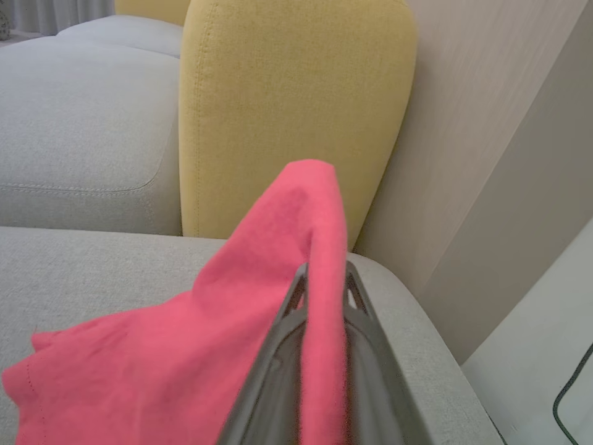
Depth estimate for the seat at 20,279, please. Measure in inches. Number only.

10.2

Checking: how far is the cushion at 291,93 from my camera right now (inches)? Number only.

15.2

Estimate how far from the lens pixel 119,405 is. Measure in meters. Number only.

0.152

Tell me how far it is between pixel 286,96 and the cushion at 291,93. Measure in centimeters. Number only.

0.7

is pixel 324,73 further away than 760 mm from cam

no

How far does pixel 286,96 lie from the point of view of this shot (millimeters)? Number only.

386

